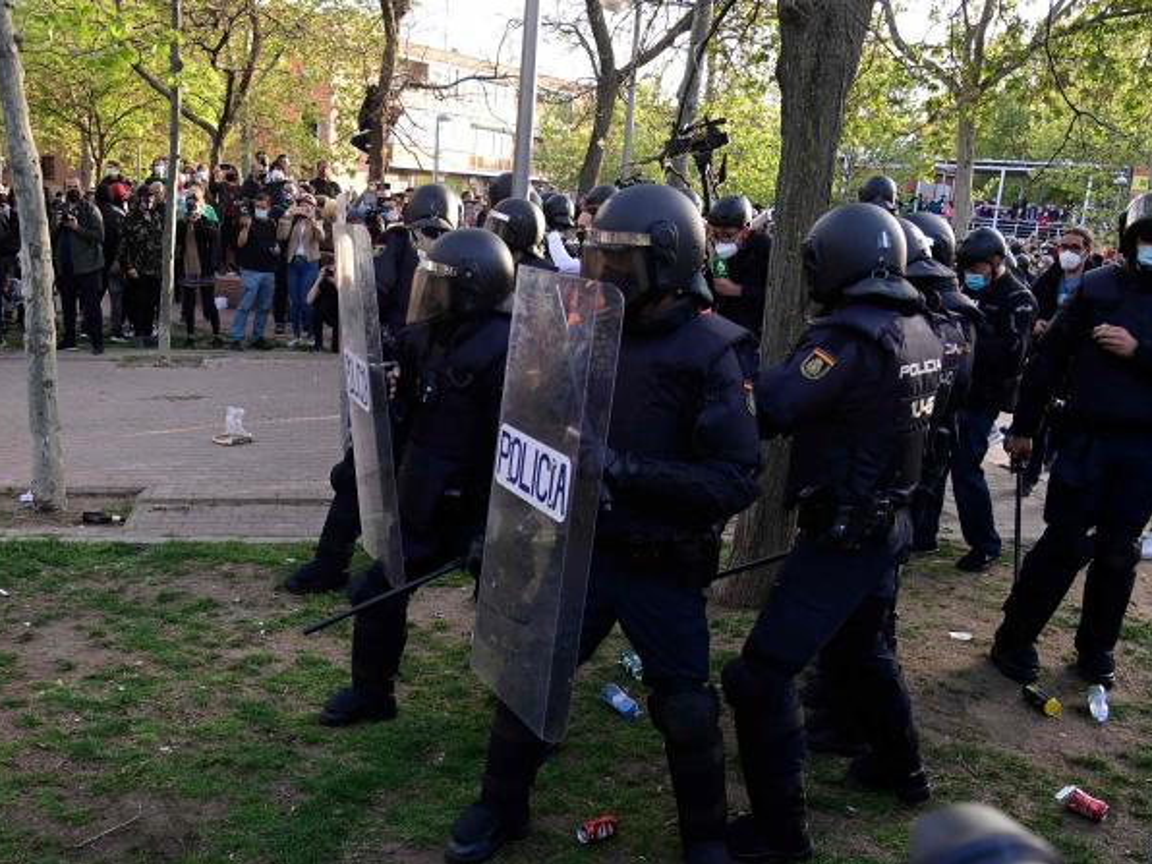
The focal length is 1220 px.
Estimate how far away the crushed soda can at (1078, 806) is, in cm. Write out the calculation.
Edges: (1057, 791), (1106, 816)
True size ~ 19.2 cm
Size in pixels = sqrt((1106 - 1057)**2 + (816 - 791)**2) = 55 px
Depth = focal length * true size / size in pixels = 1220 * 19.2 / 55 = 425.9 cm
